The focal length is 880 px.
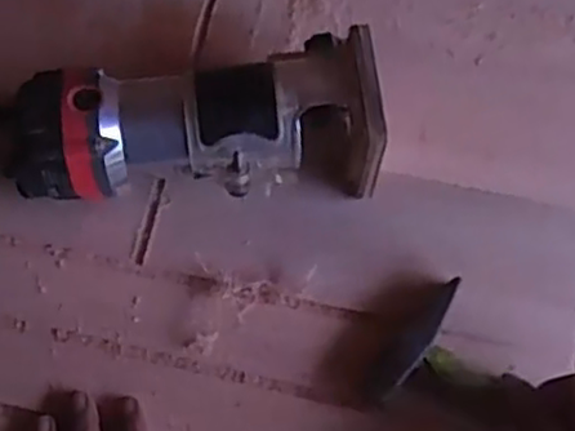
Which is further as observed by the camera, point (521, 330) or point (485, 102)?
point (485, 102)

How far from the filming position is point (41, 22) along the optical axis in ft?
2.04

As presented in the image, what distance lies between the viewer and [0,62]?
2.008 ft

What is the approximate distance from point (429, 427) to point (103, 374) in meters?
0.20

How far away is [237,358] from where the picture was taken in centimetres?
53.6

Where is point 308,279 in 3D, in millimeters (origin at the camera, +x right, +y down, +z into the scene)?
(13, 40, 548)

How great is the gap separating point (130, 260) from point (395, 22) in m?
0.25

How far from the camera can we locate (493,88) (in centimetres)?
61.9

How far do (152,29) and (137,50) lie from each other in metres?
0.02

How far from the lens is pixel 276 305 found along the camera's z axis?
1.785ft

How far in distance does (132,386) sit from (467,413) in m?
0.20

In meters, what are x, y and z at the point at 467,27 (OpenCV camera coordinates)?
(0.127, -0.133, 0.635)

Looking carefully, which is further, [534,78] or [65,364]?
[534,78]

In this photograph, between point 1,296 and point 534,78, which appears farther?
point 534,78

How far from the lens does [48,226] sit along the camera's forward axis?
560 mm

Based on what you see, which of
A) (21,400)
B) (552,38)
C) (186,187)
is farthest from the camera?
(552,38)

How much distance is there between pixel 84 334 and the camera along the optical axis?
0.54m

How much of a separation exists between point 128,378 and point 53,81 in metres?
0.18

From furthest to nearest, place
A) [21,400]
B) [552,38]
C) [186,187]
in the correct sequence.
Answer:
[552,38] → [186,187] → [21,400]

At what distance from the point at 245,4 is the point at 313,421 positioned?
0.30 metres

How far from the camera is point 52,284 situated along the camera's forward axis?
0.55 meters

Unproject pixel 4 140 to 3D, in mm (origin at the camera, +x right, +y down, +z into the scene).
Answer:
(-170, -45, 517)

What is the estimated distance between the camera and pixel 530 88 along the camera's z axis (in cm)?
61.9
